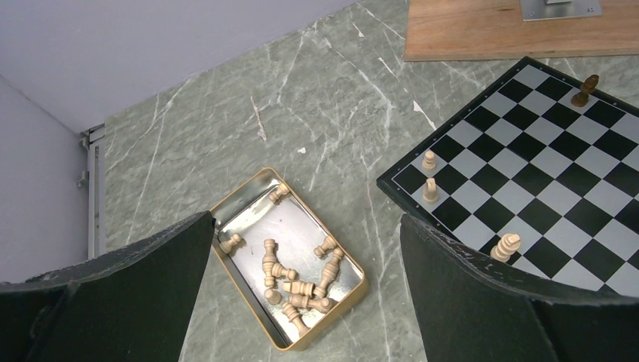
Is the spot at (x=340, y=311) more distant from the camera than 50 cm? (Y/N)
N.

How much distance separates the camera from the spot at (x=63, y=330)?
6.3 cm.

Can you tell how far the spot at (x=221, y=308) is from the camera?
39.4 cm.

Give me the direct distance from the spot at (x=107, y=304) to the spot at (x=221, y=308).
34.8 cm.

